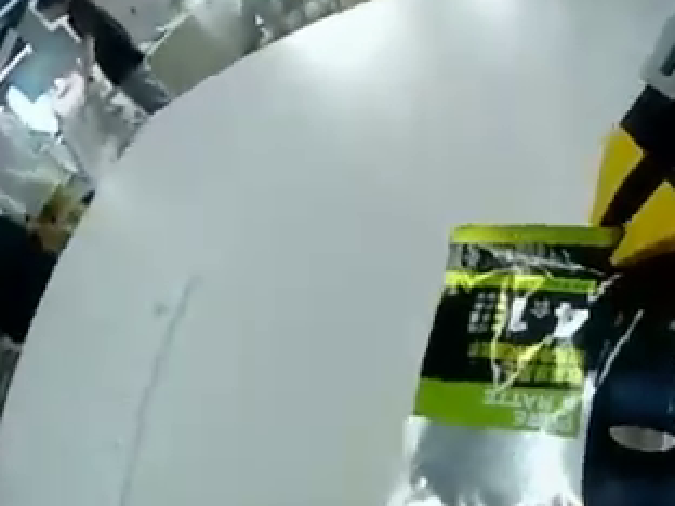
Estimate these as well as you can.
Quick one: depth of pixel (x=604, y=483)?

12.2 cm

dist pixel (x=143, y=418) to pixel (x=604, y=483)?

31.2 cm

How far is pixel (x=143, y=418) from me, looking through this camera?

31.2 cm

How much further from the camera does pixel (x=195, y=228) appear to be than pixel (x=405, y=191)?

14.5 cm

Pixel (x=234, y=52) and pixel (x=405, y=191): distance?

389.9 cm

